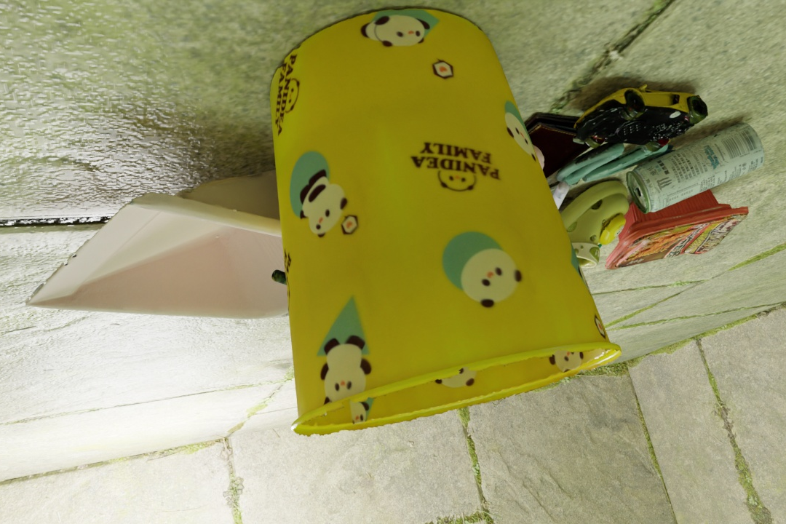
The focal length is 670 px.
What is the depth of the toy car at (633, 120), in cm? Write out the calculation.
Opposite edges: (579, 117), (707, 115)
True size ≈ 12.5 cm
Size in the image = √((707 - 579)² + (117 - 115)²) = 128 px
Distance from the camera = focal length · true size / size in the image = 670 · 12.5 / 128 = 65.4 cm
